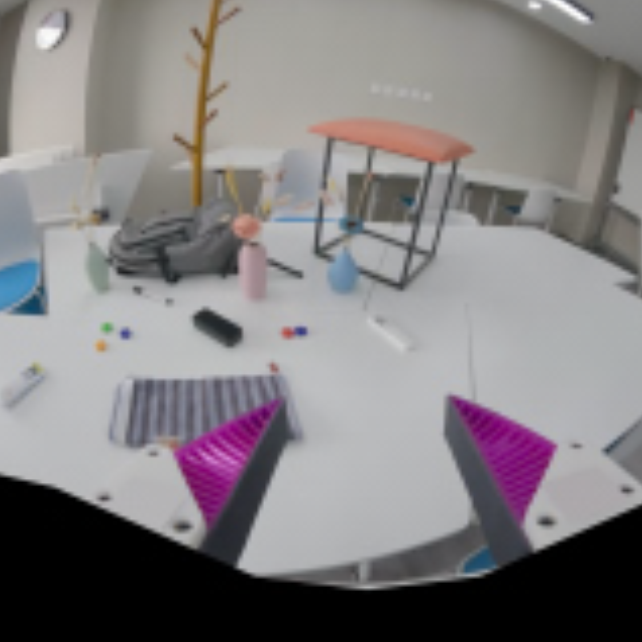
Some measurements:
Check whether the camera can see a striped grey towel. Yes
How far does the surface at (175, 171) sit from the white table seen at (421, 345) in cm? 269cm
The surface at (397, 30) is how far from the camera in cm? 218cm
At which pixel can you see a wooden coat stand, and how far away, in cm? (207, 70), 111cm
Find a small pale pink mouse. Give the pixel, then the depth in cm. Not visible
